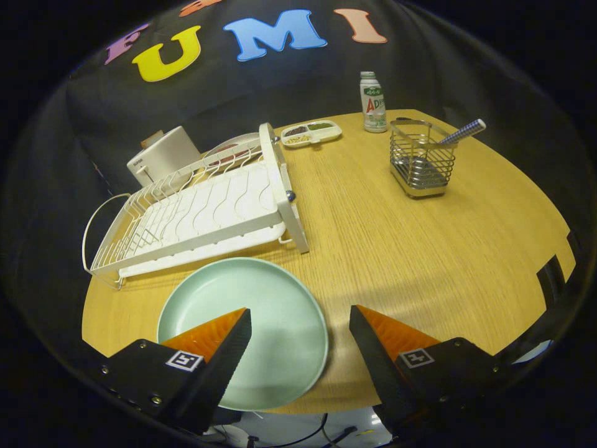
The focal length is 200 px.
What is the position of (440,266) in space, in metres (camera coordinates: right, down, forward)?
(0.143, 0.047, 0.165)

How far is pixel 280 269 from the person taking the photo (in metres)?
0.193

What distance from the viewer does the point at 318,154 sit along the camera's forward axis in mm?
429

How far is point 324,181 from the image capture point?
338 millimetres

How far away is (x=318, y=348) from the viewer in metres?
0.141

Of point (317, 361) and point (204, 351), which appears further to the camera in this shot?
point (317, 361)

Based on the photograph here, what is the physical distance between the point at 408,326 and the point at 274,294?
0.449 feet

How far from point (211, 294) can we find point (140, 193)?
384 millimetres

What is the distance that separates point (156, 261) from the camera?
259 millimetres

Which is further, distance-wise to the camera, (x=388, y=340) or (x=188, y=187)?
(x=188, y=187)

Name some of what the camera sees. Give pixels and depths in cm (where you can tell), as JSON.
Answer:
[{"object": "white dish rack", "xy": [203, 211], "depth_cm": 35.7}, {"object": "wooden table", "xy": [396, 236], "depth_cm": 21.0}, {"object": "wire basket", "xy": [421, 158]}]

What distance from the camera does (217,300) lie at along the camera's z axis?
20.8 cm

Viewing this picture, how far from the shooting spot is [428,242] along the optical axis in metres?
0.190

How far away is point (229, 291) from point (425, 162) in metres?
0.306

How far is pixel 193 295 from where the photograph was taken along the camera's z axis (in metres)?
0.217

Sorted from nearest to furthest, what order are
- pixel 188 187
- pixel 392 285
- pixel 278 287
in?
pixel 392 285 < pixel 278 287 < pixel 188 187

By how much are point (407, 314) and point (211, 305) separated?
0.207 meters

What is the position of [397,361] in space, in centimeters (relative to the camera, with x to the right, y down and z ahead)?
(4.3, 6.8, 6.1)
